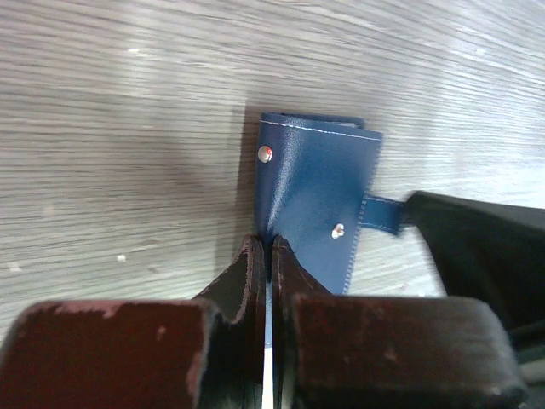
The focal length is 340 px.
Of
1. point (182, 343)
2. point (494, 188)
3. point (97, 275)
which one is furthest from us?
point (494, 188)

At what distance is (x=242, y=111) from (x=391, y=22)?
3.78 inches

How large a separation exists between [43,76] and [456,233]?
0.568ft

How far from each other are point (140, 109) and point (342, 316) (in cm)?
11.3

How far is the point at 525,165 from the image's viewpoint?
0.32 metres

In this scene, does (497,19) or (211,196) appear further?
(497,19)

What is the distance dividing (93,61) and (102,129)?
0.071ft

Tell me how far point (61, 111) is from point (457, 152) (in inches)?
9.74

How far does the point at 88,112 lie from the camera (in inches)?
4.40

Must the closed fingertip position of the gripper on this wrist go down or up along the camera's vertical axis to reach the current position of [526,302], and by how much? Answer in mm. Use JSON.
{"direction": "down", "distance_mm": 20}

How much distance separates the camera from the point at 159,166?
13.1cm

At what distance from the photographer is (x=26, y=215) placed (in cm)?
11.1

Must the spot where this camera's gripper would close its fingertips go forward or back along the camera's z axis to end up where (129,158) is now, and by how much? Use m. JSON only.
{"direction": "back", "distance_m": 0.026}

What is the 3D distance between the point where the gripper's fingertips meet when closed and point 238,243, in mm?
20

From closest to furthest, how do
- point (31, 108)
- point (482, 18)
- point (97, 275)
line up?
point (31, 108) → point (97, 275) → point (482, 18)

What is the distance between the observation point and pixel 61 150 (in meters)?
0.11

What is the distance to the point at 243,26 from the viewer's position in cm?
13.1

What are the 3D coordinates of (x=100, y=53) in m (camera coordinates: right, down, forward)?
(-0.056, -0.050, 0.108)

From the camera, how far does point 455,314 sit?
0.03m

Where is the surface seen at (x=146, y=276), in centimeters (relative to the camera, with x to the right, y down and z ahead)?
(-5.4, 3.0, 14.2)

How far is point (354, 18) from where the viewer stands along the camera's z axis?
15.8cm

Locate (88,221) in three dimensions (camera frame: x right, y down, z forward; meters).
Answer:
(-0.068, 0.005, 0.123)

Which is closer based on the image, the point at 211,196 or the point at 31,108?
the point at 31,108

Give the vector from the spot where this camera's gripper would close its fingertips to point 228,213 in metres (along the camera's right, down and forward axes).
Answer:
(-0.017, -0.015, 0.005)

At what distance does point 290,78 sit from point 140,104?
0.218ft

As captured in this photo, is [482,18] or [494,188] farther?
[494,188]

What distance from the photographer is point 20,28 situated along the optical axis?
0.315 ft
